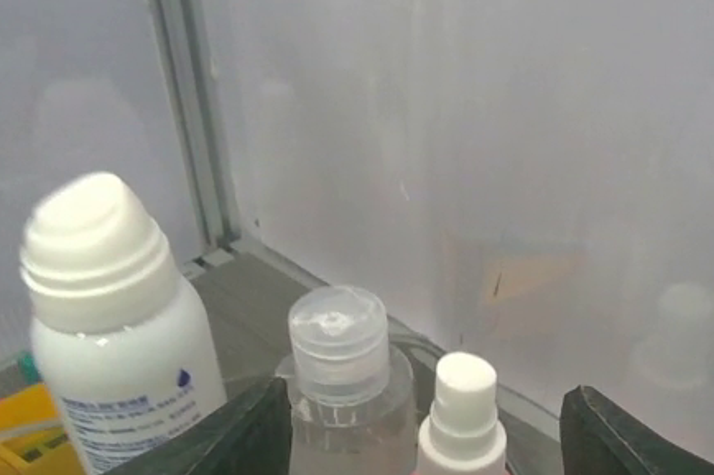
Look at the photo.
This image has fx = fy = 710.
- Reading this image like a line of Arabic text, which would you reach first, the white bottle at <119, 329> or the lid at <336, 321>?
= the lid
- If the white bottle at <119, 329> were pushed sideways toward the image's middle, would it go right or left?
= right
